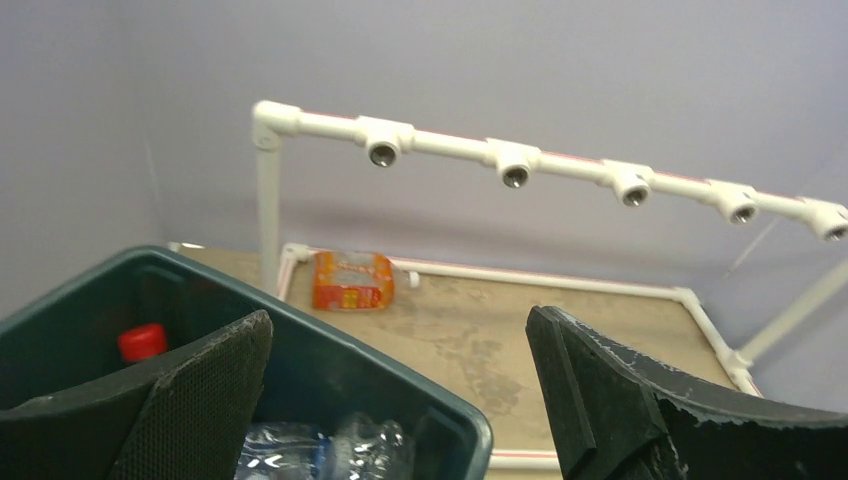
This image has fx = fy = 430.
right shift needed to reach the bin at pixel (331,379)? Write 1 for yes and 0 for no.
0
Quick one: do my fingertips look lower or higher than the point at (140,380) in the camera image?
Higher.
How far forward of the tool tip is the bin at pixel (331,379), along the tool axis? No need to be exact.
6 cm.
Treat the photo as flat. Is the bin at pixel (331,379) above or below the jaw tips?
Below.
